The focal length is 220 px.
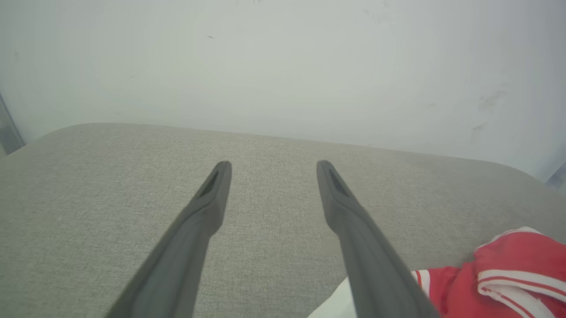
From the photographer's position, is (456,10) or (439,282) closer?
(439,282)

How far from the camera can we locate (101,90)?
1.878ft

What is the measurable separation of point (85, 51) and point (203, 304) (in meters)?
0.666

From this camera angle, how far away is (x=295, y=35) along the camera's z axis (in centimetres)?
52.7

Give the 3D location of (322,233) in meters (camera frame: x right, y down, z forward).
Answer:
(0.049, 0.094, 0.250)

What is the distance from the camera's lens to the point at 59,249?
0.647 feet

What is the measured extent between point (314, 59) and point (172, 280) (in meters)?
0.583

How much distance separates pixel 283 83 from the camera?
584 millimetres

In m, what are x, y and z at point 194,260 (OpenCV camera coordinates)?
(-0.026, 0.034, 0.066)

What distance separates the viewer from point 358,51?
55.3 cm

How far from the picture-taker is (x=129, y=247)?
20.8 centimetres

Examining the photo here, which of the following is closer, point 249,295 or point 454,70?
point 249,295

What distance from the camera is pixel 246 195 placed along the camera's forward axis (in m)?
0.287

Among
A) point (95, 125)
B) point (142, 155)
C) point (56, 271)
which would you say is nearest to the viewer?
point (56, 271)

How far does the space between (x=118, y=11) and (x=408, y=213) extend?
28.18 inches

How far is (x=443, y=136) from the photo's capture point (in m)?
0.696

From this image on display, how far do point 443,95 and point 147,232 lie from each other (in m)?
0.783

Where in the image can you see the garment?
[508, 269]
